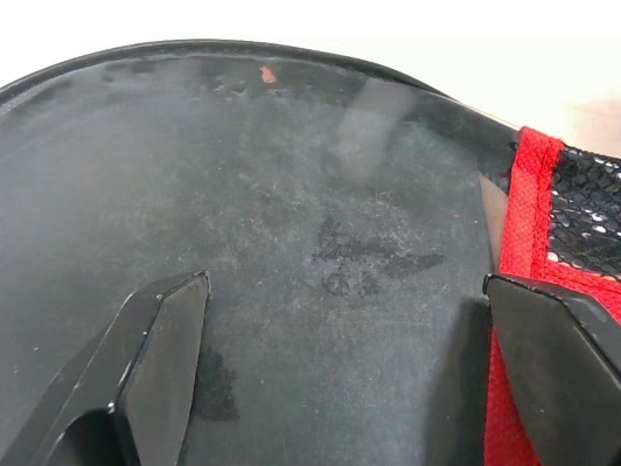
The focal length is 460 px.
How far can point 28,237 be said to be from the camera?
12.0 centimetres

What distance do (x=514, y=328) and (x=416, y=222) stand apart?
0.044 m

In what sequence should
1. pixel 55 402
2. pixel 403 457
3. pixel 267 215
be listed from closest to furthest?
pixel 55 402, pixel 403 457, pixel 267 215

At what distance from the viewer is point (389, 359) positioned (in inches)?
4.12

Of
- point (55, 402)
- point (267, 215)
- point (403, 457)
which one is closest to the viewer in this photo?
point (55, 402)

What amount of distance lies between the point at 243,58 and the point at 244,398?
11.8 centimetres

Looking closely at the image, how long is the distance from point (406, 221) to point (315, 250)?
2.8cm

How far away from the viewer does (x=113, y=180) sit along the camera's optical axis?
13.5 centimetres

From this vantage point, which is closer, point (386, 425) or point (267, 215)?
point (386, 425)

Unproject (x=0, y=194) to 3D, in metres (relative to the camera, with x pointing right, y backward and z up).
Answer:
(-0.087, -0.128, 0.011)

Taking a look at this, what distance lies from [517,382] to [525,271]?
0.034 m

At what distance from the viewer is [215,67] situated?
0.536ft

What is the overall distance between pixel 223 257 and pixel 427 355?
0.186ft

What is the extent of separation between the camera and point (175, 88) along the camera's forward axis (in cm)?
16.0

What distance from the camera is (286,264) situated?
0.121 m

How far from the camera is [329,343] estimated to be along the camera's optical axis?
107mm

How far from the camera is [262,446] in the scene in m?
0.092

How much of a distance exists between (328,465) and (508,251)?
0.070 metres

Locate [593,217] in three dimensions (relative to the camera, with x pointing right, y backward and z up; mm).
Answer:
(77, -125, 4)

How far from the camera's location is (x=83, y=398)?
59 mm

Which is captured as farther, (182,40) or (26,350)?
(182,40)

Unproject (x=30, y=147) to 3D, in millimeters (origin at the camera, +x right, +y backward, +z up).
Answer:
(-85, -139, 26)
